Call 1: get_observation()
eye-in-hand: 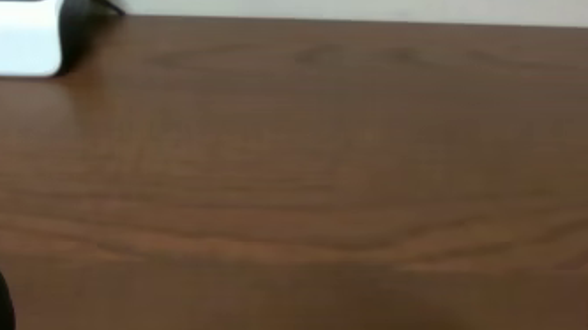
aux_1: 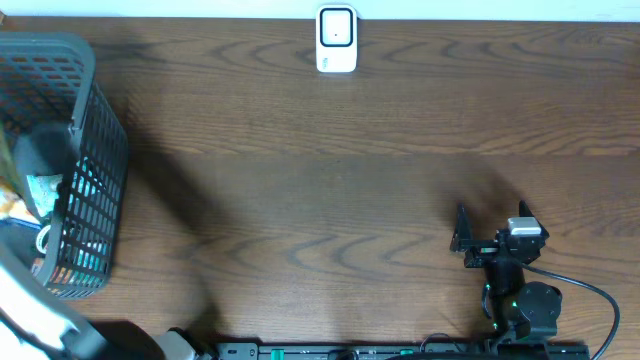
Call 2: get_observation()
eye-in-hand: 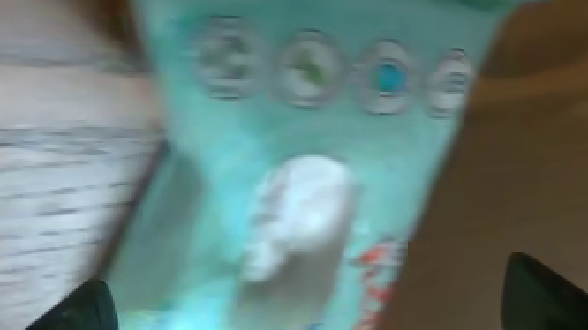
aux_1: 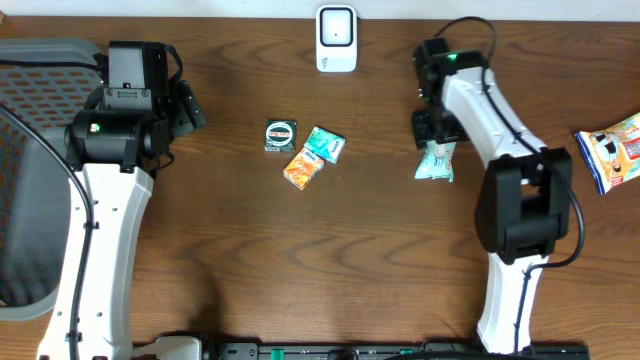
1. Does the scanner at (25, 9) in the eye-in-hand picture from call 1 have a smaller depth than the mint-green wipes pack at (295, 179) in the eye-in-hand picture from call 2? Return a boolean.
False
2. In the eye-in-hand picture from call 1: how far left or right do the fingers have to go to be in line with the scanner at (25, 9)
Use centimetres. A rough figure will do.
22 left
